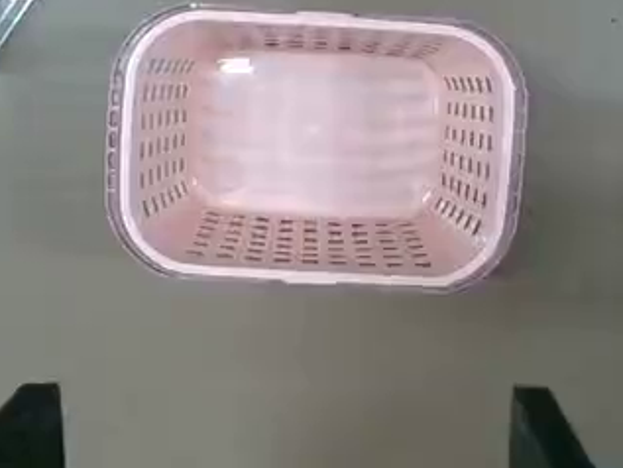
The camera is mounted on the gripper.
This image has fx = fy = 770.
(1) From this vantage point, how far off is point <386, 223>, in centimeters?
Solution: 71.7 cm
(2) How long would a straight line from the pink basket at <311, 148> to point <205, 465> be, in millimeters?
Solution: 333 mm
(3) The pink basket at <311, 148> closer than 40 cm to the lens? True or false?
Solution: False
